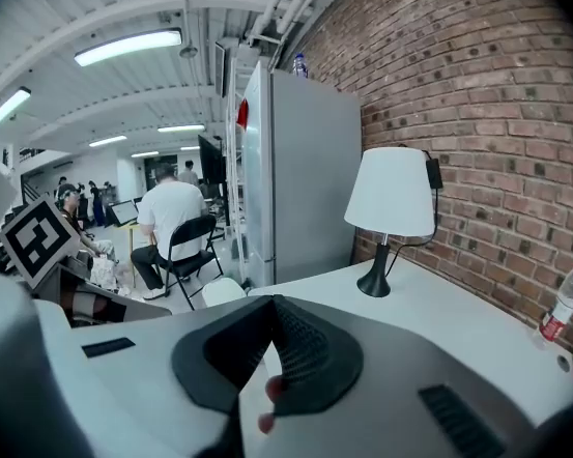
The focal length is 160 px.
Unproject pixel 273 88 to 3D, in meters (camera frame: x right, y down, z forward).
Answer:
(-0.042, -0.541, 0.473)

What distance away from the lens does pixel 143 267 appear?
1027 millimetres

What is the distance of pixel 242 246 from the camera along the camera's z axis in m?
1.251

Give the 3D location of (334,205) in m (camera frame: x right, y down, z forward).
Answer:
(0.232, -0.111, 0.745)

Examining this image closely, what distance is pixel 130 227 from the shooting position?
1.032m

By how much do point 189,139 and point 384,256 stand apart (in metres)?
5.118

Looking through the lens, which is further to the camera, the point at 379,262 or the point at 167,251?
the point at 167,251

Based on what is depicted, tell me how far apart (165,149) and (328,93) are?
4922 millimetres

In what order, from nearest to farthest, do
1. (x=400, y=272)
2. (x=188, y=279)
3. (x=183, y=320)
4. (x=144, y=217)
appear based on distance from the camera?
1. (x=183, y=320)
2. (x=400, y=272)
3. (x=144, y=217)
4. (x=188, y=279)

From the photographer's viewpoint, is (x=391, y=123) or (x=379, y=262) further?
(x=391, y=123)

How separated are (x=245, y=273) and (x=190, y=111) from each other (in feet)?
13.685

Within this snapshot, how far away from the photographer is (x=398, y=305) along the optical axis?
344 millimetres

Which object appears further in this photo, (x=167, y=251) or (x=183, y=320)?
(x=167, y=251)

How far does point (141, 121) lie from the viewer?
8.457ft

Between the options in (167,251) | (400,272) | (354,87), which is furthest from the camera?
(167,251)

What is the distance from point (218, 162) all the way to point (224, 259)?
5.156ft

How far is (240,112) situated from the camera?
0.648 m

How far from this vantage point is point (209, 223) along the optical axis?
46.11 inches

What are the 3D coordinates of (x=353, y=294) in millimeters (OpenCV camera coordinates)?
(181, 177, 396)

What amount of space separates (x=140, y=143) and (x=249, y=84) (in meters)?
5.073

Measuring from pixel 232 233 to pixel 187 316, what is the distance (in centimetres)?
168.4

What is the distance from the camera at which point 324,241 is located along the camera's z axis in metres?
0.788

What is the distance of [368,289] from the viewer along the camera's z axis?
396mm
